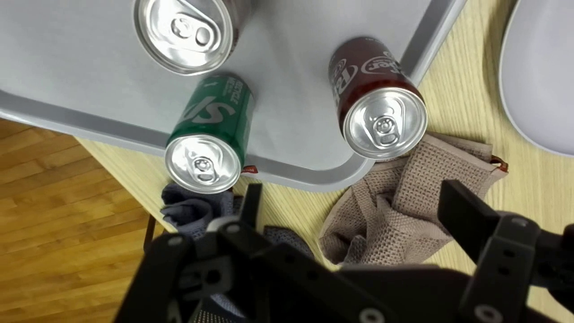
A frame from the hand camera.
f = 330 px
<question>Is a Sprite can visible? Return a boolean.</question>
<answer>true</answer>
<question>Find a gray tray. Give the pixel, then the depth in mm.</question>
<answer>(291, 121), 329 millimetres</answer>
